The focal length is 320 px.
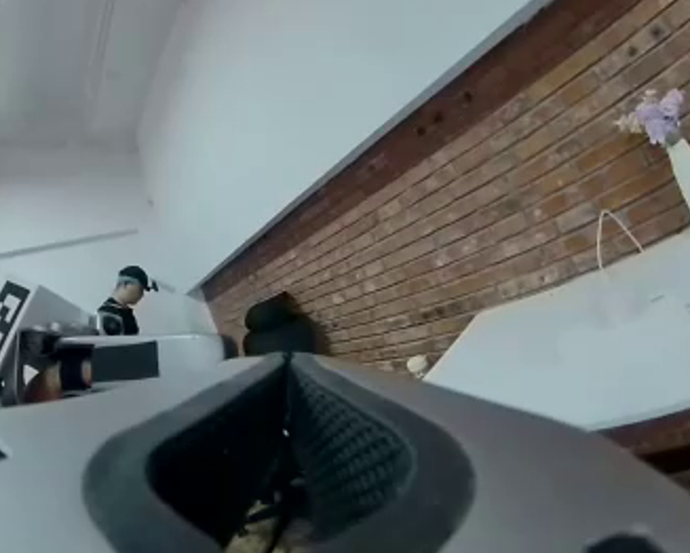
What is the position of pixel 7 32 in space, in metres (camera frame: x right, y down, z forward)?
(-2.222, -1.509, 0.980)

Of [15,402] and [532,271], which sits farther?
[532,271]

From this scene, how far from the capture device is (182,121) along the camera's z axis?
187.4 cm

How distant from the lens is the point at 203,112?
5.416 feet

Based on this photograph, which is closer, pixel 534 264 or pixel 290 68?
pixel 534 264

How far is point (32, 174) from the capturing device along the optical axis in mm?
1989

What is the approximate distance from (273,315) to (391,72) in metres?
1.33

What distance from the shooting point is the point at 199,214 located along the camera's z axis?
6.608 feet

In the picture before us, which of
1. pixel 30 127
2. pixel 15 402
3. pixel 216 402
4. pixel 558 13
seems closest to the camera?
pixel 216 402

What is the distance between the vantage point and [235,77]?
4.454ft

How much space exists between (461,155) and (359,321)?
850 millimetres

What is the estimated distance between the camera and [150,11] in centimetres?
147.8

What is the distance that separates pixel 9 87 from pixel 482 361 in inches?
131.01

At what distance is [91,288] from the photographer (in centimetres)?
221.2

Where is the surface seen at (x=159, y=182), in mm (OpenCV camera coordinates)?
(-1637, -785, 2432)

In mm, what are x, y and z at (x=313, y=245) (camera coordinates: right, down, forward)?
(-153, -148, 1573)

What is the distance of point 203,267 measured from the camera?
2200 mm

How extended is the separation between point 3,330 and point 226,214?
1.74 meters

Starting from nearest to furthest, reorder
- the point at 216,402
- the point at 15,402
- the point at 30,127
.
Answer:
1. the point at 216,402
2. the point at 15,402
3. the point at 30,127

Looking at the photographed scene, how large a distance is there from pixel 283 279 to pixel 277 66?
1137 millimetres

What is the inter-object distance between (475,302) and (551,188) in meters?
0.45

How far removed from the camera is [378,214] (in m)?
1.27

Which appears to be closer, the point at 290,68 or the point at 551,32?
the point at 551,32
